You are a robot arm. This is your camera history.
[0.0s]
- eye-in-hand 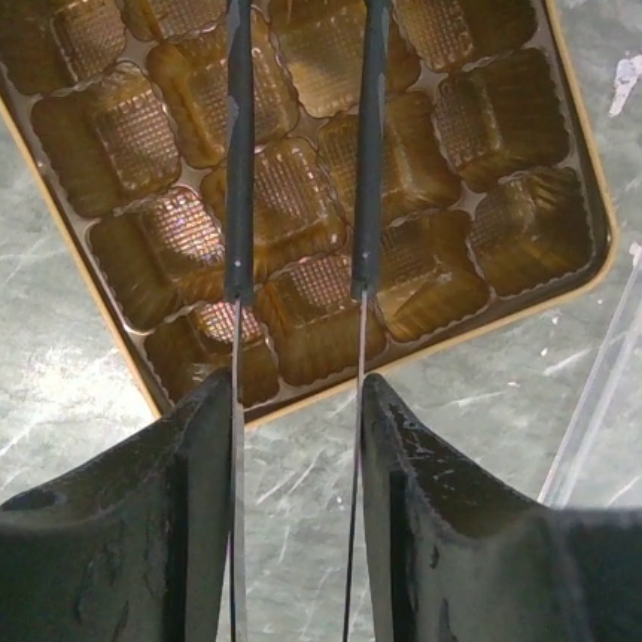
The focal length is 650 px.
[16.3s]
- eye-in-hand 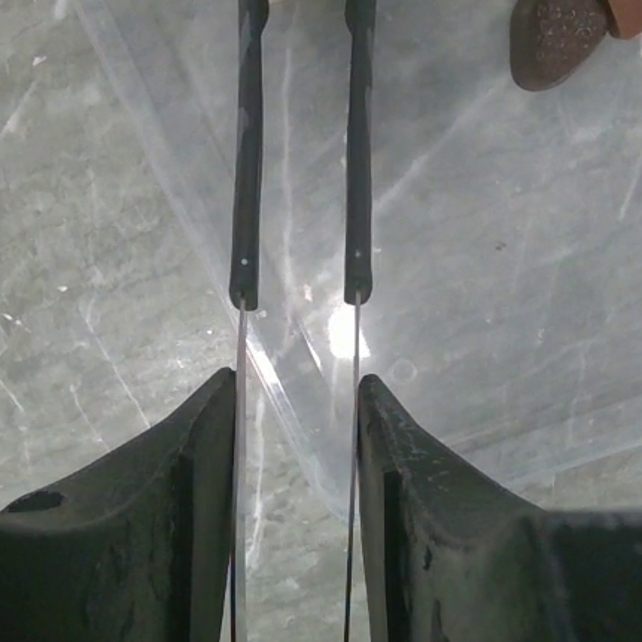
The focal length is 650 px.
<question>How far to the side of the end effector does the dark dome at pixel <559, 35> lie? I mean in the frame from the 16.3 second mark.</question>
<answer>My estimate is 78 millimeters to the right.</answer>
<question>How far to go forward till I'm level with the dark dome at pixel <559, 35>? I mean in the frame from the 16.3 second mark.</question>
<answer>Approximately 113 millimeters.</answer>
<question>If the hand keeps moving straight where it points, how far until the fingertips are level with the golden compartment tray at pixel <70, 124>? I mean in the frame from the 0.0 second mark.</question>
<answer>Roughly 111 millimeters ahead of the tips.</answer>
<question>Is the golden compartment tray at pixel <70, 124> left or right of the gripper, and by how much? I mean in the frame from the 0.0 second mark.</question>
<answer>85 millimeters to the left or so.</answer>
